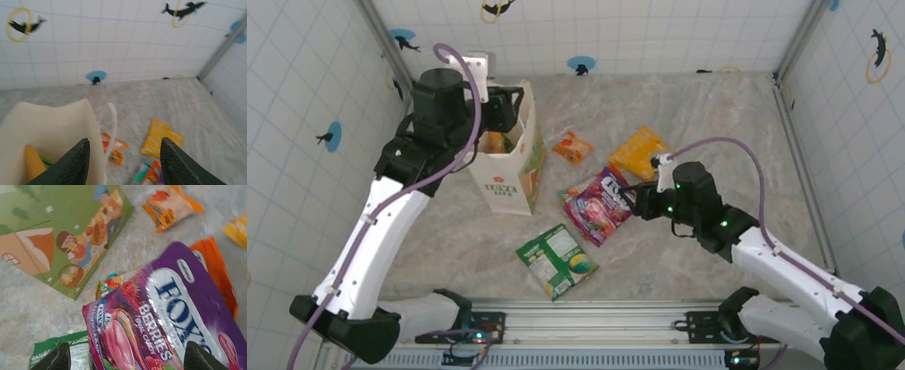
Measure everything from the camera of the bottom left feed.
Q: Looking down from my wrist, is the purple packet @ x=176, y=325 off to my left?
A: No.
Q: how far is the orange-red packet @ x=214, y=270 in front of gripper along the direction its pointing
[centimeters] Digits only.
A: 12.6
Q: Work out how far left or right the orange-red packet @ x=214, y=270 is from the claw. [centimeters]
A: right: 8.8
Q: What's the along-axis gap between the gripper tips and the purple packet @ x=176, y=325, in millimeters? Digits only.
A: 75
